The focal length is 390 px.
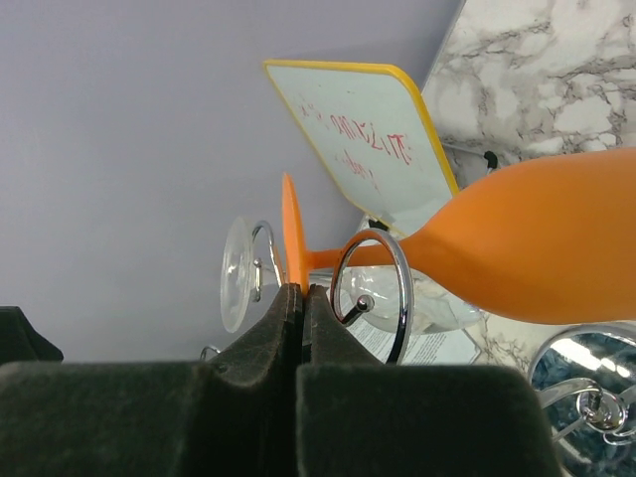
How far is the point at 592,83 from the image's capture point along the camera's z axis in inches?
15.72

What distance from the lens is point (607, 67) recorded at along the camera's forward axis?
390mm

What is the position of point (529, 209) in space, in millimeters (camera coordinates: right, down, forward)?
(83, -13, 154)

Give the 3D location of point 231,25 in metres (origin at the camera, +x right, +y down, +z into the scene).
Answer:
(-0.121, -0.291, 0.520)

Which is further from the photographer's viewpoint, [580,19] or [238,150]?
[238,150]

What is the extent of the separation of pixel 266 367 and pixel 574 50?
0.51 m

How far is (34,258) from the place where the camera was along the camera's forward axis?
1.842 ft

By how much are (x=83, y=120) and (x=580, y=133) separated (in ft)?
1.95

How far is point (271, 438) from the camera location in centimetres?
5.9

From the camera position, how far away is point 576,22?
1.390ft

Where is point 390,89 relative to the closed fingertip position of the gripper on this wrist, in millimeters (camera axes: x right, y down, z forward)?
(61, -142, 164)

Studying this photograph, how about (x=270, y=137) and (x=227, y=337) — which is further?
(x=227, y=337)

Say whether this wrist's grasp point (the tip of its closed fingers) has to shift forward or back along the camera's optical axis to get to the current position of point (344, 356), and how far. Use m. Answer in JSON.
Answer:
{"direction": "back", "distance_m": 0.070}

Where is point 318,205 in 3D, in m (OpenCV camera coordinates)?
(-0.005, -0.065, 0.704)

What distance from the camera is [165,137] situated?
0.56 metres

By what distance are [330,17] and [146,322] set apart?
0.58 meters

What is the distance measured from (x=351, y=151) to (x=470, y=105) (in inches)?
7.25

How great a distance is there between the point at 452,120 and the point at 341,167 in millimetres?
174

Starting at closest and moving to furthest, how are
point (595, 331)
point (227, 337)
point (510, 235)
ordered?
1. point (510, 235)
2. point (595, 331)
3. point (227, 337)

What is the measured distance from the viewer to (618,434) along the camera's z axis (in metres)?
0.32

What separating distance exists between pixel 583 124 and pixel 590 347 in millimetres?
226

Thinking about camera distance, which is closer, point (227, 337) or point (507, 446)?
point (507, 446)

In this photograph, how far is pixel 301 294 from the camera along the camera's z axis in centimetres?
12.8

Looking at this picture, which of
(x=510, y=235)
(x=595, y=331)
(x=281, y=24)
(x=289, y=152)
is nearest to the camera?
(x=510, y=235)

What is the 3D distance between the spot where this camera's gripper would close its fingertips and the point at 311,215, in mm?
564

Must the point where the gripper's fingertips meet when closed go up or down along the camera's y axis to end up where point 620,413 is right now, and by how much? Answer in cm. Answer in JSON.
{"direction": "down", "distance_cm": 12.3}

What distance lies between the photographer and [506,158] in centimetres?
47.4
